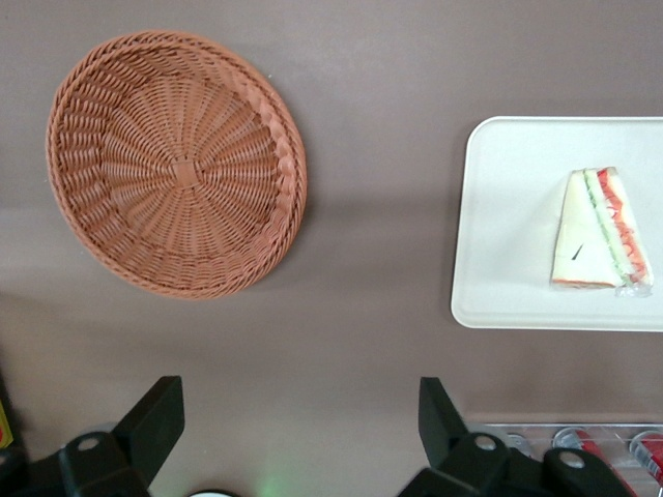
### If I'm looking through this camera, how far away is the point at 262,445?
The depth is 62.8 cm.

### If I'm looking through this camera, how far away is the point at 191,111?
The depth is 46.2 cm.

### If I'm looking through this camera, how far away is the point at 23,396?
The depth is 62.2 cm.

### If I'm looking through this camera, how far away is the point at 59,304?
The depth is 56.7 cm.

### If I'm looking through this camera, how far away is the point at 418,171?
The depth is 48.1 cm.

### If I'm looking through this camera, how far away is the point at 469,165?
The depth is 47.3 cm.

